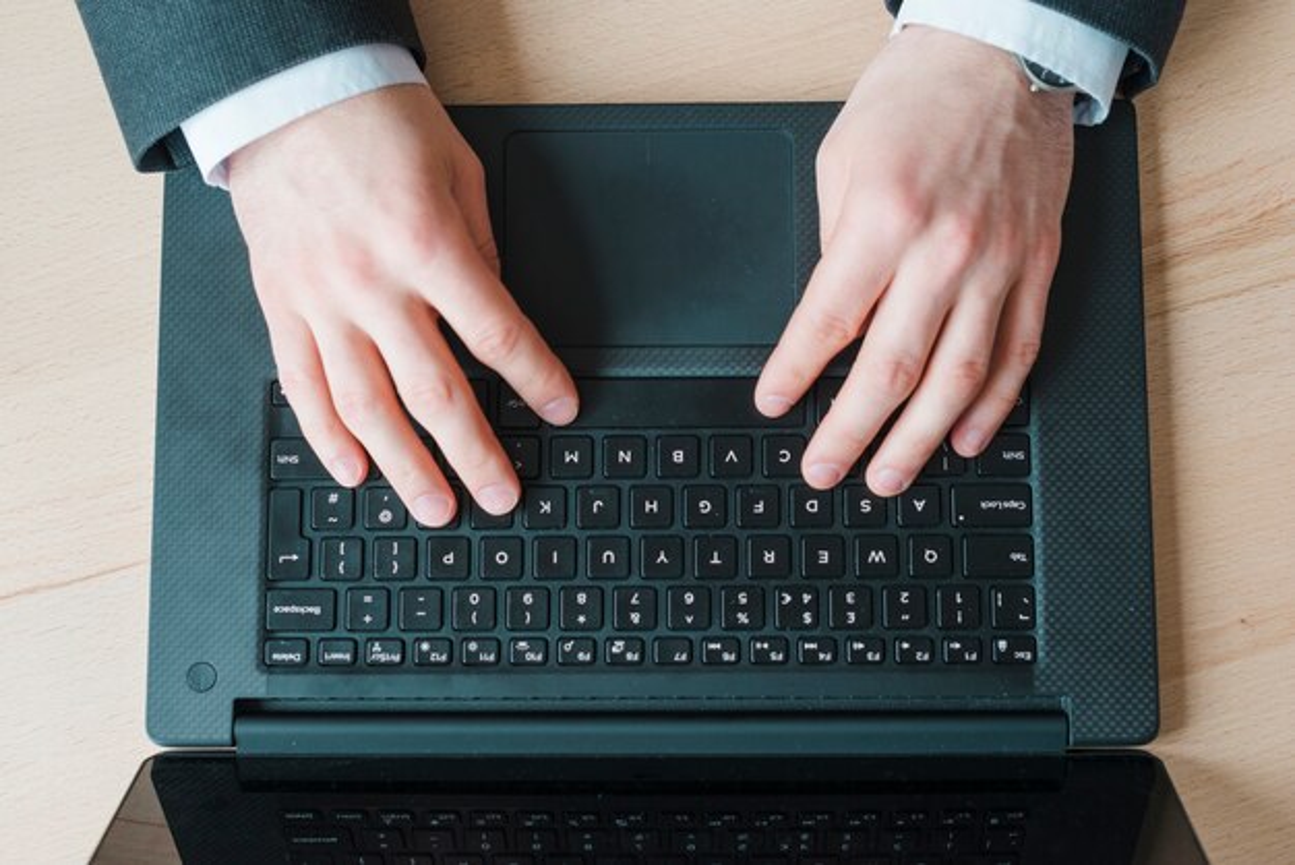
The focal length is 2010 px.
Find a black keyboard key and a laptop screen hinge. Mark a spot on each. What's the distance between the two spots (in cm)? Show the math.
Black keyboard key: at (286, 537), depth ≈ 72.0 cm
Laptop screen hinge: at (644, 735), depth ≈ 71.1 cm
Difference across the image ≈ 14.6 cm
Depth difference = 72.0 - 71.1 = 0.9 cm
Distance = √(difference across the image² + depth difference²) = √(14.6² + 0.9²) = 14.6 cm
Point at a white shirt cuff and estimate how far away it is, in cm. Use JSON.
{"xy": [290, 100], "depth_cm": 71.3}
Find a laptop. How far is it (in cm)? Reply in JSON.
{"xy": [663, 559], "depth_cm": 71.5}
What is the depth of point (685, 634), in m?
0.713
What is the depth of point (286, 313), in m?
0.718
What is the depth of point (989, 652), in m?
0.712
